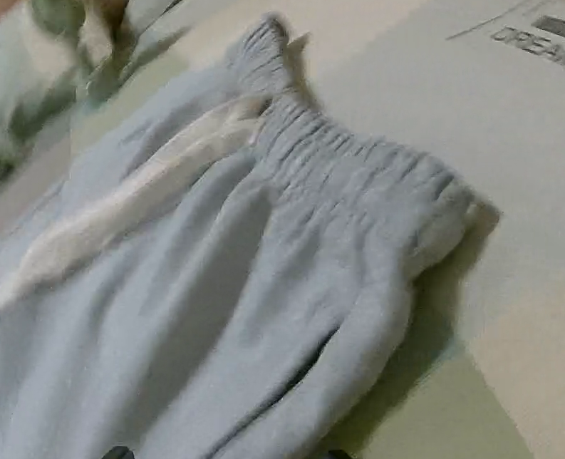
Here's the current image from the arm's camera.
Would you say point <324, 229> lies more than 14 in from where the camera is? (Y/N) N
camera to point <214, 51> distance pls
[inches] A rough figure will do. 21
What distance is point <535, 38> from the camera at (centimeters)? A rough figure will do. 24
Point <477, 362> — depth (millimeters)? 147
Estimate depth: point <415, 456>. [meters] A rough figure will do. 0.14
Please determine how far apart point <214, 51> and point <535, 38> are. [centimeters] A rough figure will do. 37
